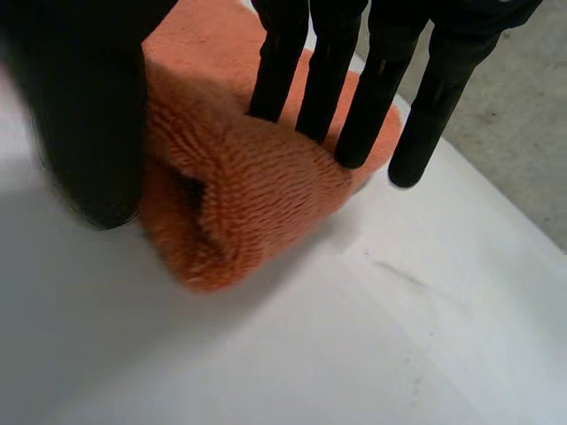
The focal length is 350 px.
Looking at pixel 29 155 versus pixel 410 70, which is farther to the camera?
pixel 410 70

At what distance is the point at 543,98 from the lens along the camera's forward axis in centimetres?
53.2

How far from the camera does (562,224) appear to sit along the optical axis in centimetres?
56.2

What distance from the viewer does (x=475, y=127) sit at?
58.9 cm

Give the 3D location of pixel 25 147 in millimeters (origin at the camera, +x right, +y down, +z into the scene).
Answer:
(-143, -35, 194)

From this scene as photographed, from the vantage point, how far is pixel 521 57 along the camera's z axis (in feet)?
1.75

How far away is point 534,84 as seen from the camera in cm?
53.3

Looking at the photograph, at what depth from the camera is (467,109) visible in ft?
1.93

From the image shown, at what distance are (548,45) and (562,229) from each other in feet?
0.94

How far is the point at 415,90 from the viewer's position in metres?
0.62

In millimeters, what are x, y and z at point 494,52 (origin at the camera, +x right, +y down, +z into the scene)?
(340, -249, 548)

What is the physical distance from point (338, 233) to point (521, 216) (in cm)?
44.3

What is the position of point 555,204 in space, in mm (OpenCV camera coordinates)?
(445, -9, 560)

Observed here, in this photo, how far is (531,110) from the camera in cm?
54.4

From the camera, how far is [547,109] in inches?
20.98

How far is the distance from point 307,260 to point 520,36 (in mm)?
532

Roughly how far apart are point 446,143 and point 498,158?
86 millimetres

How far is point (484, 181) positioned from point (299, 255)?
46.0cm

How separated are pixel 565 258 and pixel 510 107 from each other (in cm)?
25.6

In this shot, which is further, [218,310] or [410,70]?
[410,70]
